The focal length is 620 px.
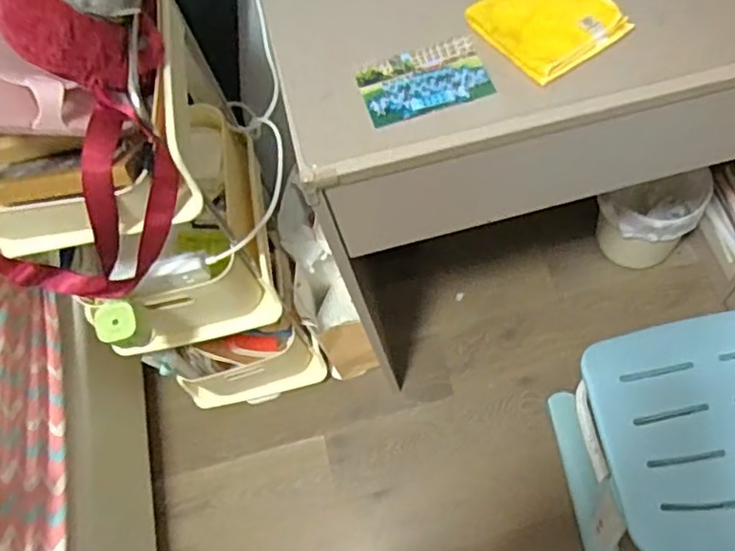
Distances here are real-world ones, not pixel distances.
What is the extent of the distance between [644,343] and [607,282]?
529 mm

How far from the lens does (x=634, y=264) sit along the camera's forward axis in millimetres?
1383

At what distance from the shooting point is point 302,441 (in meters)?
1.38

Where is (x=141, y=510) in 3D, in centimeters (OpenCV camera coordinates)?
(-45.4, 48.4, 132.6)

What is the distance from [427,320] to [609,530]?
2.044 feet

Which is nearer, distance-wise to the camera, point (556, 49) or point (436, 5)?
point (556, 49)

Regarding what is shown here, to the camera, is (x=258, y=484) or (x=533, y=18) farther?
(x=258, y=484)

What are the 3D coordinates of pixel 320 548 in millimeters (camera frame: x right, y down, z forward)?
(-93, 563, 1269)

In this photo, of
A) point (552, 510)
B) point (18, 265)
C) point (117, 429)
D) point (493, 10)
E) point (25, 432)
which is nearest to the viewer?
point (493, 10)

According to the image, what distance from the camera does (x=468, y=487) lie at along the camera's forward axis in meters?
1.26

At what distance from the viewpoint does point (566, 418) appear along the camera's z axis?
1.25 m

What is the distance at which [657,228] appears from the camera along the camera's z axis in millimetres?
1209

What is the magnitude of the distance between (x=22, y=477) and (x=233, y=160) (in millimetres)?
596

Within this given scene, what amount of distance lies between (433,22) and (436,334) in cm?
66.5

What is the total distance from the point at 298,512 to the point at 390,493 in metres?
0.20

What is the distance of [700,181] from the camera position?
126.2 centimetres

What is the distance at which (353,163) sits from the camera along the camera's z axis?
0.73 meters

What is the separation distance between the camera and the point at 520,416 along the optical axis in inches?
51.04

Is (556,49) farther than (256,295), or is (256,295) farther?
(256,295)

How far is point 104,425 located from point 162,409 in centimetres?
14.8

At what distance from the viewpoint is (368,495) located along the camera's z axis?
51.23 inches

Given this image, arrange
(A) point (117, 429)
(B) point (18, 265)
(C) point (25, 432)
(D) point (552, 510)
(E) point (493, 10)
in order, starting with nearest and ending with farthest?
(E) point (493, 10)
(B) point (18, 265)
(C) point (25, 432)
(D) point (552, 510)
(A) point (117, 429)

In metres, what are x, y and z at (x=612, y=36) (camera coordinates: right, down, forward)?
(0.298, -0.289, 0.740)
